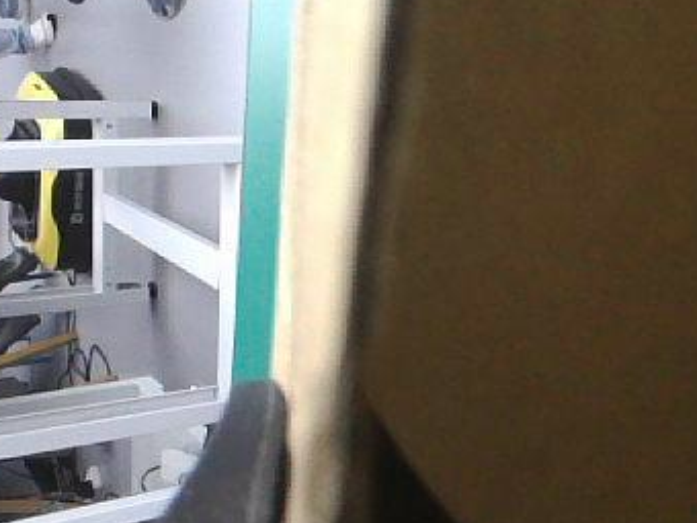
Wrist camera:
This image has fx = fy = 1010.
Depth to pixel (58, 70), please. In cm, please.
about 341 cm
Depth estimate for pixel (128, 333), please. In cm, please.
about 326 cm
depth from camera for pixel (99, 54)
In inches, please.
about 125 in
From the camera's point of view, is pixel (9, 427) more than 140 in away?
no
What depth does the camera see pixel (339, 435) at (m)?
about 0.10 m
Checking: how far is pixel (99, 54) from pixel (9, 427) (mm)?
about 1463 mm
